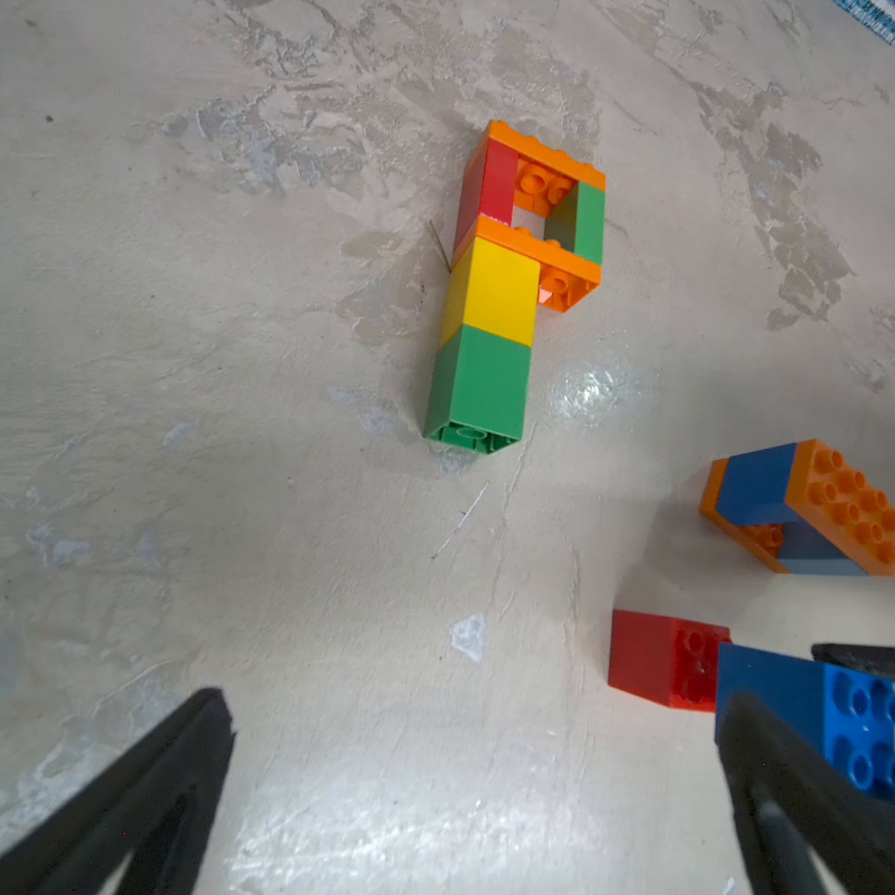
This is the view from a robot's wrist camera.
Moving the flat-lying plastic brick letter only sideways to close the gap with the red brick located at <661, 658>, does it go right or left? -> Right
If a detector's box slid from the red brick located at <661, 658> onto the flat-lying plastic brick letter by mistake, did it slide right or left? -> Left
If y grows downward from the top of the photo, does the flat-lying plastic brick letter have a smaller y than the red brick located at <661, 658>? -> Yes
